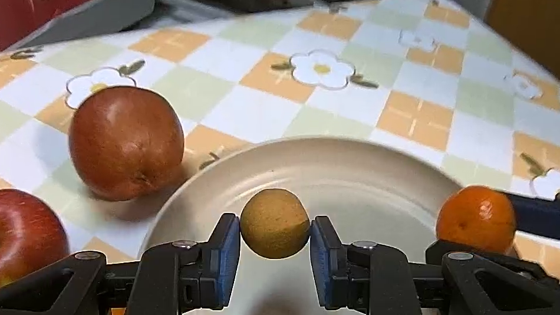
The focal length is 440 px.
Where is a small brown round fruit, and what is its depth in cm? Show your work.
Pixel: (125, 133)
Opposite edges: (126, 87), (126, 199)
Span in pixels = 199 − 87 = 112 px
Physical span ≈ 6.0 cm
Depth = focal length × physical span / span in pixels = 440 × 6.0 / 112 = 23.6 cm
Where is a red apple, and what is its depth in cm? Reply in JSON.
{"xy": [7, 234], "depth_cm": 15.8}
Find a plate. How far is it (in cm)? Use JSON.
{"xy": [374, 192], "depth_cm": 25.5}
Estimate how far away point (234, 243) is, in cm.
13.2
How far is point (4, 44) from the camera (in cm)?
80.9
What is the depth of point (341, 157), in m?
0.261
